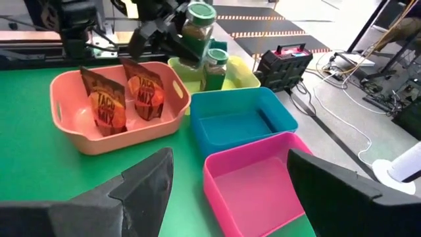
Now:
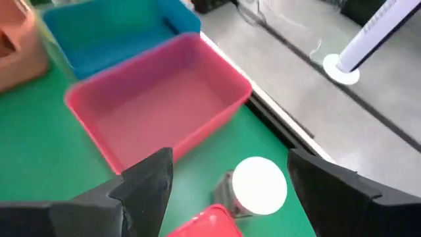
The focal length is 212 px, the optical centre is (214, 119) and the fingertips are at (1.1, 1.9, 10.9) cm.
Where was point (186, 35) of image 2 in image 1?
[287, 131]
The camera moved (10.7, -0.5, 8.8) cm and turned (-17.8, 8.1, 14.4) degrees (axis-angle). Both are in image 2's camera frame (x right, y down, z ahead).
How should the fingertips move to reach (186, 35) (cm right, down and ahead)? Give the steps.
In image 1: (287, 131)
Lens distortion: small
Without the rotation = (287, 131) rotated by (17.8, -8.1, -14.4) degrees = (250, 50)
Disparity in x = 250 - 186 = 64 px
Pixels from centre = 250 - 214 = 36 px
Depth = (focal length * move right - pixels from centre * move ahead) / disparity = (212 * 10.7 - 36 * 8.8) / 64 = (2268.4 - 316.8) / 64 = 1951.6 / 64 = 30.5 cm
Right of the camera ~ -4.0 cm
Down from the camera ~ -12.3 cm
Offset = (right, down, depth) - fingertips = (-4.0, -12.3, 30.5) - (1.1, 1.9, 10.9) = (-5.1, -14.2, 19.6) cm
Is that point where the fingertips would close? no
